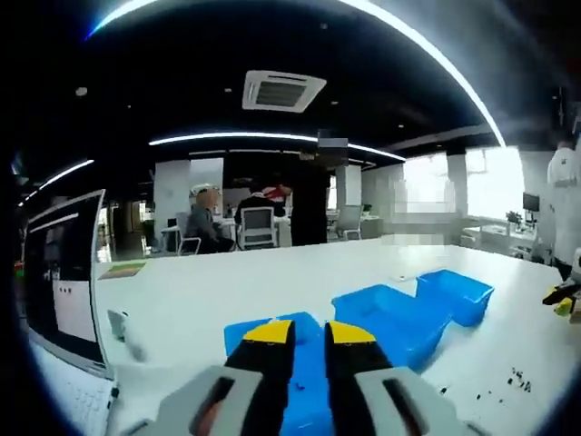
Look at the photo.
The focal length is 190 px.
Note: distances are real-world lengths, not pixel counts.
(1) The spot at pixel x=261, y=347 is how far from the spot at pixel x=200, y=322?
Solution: 12.0 in.
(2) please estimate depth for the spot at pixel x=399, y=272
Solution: 21.3 in.
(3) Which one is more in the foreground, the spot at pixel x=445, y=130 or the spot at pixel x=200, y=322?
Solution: The spot at pixel x=200, y=322.
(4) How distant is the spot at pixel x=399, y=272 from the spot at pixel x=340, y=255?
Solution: 11.4 in.
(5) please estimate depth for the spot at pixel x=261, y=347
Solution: 3.2 in.
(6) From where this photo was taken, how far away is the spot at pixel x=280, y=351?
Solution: 3.1 in.
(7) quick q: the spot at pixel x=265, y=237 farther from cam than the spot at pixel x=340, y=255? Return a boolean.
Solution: True
